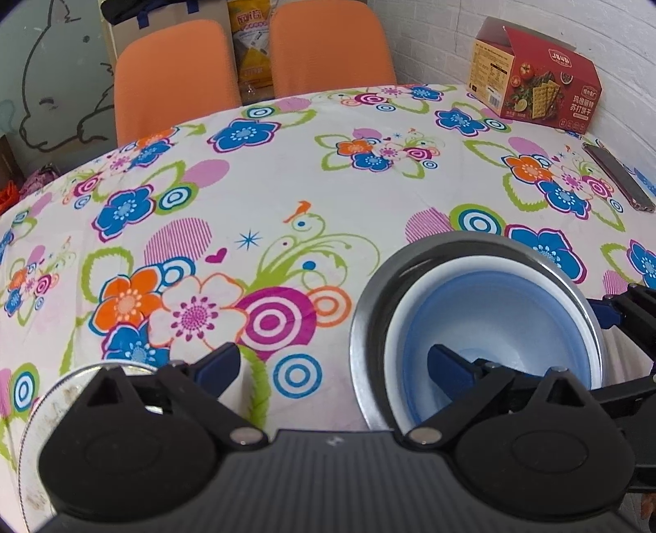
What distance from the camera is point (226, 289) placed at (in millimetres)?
202

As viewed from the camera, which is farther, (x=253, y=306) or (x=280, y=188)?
(x=280, y=188)

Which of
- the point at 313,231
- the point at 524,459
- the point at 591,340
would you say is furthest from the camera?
the point at 313,231

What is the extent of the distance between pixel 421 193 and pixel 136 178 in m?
0.32

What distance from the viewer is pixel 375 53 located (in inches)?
29.90

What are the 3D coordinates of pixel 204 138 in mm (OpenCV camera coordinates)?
(-172, -172, 339)

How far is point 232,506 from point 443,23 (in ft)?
3.48

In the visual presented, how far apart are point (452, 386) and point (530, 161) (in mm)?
339

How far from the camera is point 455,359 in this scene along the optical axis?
117mm

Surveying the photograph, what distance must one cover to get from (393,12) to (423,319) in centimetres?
123.4

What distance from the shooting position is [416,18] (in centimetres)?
74.1

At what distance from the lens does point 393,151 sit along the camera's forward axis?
31.0cm

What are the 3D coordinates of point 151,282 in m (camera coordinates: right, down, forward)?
(-0.145, 0.008, 0.205)

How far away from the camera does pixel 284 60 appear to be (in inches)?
27.24

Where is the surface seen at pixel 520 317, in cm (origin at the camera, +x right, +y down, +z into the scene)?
(10.1, 2.5, 14.7)

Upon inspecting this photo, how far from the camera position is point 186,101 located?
2.118 ft

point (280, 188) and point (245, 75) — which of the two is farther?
point (245, 75)

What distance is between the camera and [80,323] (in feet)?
0.58

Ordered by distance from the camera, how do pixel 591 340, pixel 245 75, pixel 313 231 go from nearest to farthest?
pixel 591 340 < pixel 313 231 < pixel 245 75

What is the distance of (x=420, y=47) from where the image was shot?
80.6 cm

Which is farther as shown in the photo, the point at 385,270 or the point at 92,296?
the point at 92,296

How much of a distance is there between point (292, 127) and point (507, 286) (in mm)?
310

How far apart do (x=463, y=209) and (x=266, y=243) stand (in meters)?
0.17
